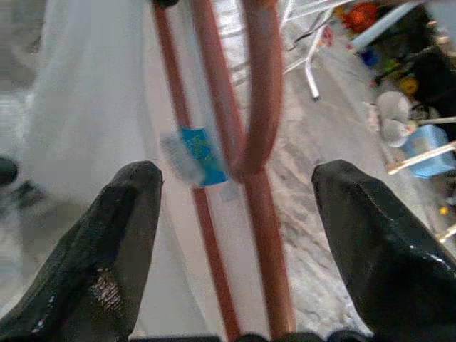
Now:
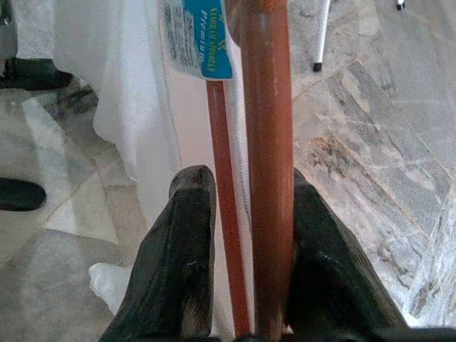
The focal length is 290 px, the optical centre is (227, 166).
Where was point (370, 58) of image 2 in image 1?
[300, 138]
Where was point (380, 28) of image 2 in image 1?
[304, 114]
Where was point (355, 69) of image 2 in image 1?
[290, 148]
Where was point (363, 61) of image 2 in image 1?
[294, 141]
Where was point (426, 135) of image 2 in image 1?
hidden
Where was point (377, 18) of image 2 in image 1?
[301, 107]
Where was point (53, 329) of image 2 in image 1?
out of view
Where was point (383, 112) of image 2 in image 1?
hidden
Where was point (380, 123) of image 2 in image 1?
hidden
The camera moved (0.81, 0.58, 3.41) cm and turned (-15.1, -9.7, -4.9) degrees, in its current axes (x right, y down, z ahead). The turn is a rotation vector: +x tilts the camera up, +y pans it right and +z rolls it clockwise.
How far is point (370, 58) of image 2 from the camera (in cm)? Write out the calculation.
Match in image 1: (300, 138)
Lens distortion: small
Without the rotation = (300, 138) rotated by (15.1, 9.7, 4.9) degrees = (368, 62)
Shift in y = 62 - 58 = 4 px, too small to triangulate
Depth ≈ 109.7 cm
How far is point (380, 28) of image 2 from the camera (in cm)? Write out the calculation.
Match in image 1: (304, 114)
Lens distortion: small
Without the rotation = (304, 114) rotated by (15.1, 9.7, 4.9) degrees = (378, 33)
Shift in y = 33 - 28 = 5 px, too small to triangulate
Depth ≈ 112.3 cm
